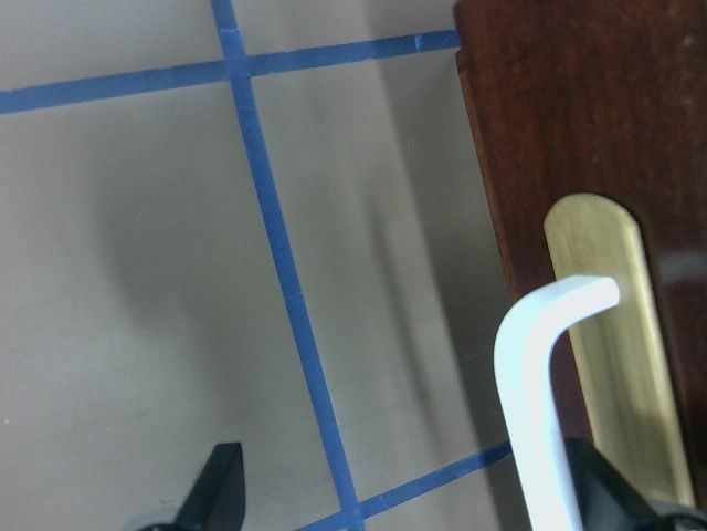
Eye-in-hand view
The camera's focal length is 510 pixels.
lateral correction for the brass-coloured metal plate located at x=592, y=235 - Right.
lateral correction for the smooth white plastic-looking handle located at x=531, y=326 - Right.
